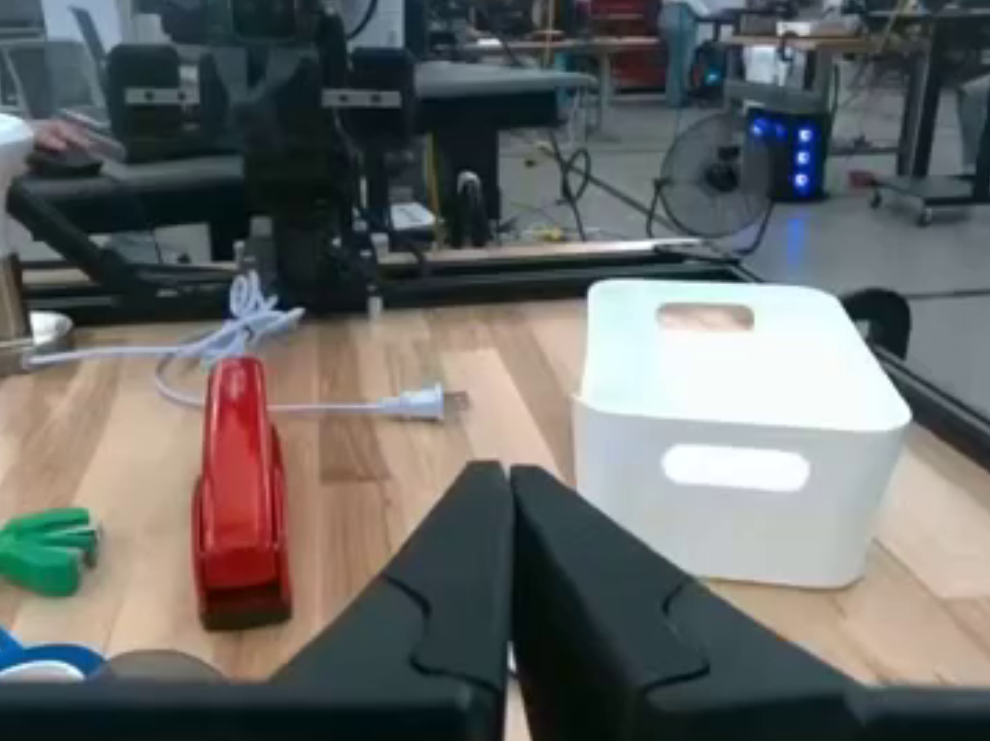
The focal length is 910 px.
What's the straight-line gap from fingertip to the white bin at pixel <739, 420>? 29.3 cm
